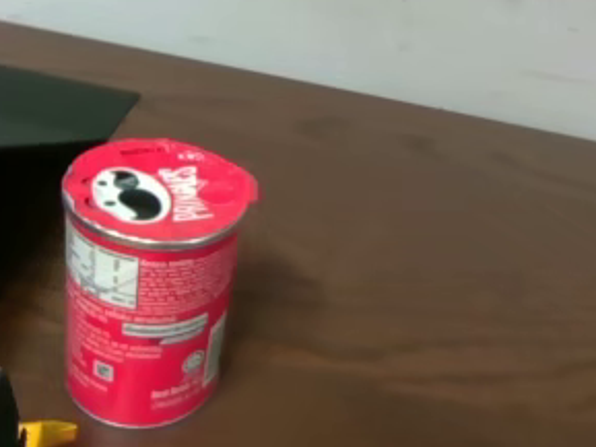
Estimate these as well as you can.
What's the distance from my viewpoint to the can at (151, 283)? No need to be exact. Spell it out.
Two hundred forty-four millimetres

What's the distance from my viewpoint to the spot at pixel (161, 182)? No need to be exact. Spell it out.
Two hundred sixty-three millimetres

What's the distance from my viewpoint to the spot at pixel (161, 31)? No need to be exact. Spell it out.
Six hundred nine millimetres

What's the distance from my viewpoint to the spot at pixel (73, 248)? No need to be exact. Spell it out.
Two hundred forty-eight millimetres

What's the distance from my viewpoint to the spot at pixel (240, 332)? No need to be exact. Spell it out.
Three hundred thirty-nine millimetres

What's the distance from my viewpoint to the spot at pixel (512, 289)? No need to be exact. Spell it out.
Four hundred seven millimetres

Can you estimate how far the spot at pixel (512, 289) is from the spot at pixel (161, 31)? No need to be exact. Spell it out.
Three hundred ninety-two millimetres

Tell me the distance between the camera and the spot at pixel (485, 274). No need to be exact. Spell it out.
Four hundred thirteen millimetres

